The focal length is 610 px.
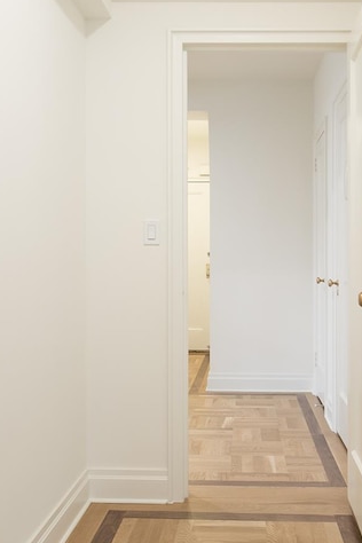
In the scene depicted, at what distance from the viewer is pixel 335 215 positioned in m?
3.72

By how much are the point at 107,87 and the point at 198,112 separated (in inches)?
91.8

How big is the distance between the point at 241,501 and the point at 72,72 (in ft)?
6.23

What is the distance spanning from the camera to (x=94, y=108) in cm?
263

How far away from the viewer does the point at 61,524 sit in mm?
2251

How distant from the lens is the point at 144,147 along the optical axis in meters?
2.61

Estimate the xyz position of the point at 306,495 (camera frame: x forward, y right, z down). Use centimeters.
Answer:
(266, 55, 98)

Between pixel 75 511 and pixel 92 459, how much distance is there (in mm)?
262

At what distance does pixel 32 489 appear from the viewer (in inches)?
78.6

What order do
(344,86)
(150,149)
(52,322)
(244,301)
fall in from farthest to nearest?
(244,301), (344,86), (150,149), (52,322)

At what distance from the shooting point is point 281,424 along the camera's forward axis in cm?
382

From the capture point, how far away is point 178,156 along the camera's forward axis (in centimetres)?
260

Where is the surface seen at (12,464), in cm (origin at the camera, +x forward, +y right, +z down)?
(182, -49, 56)

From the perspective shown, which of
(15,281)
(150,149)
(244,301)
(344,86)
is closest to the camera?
(15,281)

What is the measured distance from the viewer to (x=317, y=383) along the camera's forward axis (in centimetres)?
453

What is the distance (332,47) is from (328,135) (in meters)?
1.38

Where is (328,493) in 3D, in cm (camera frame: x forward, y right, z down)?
(268, 65, 98)

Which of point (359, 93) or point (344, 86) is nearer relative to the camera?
point (359, 93)

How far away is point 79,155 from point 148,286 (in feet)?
2.01

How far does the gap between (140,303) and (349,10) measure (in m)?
1.53

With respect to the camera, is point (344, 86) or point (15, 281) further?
point (344, 86)

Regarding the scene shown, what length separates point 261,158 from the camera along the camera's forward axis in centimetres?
480

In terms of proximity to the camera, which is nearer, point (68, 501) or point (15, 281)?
point (15, 281)
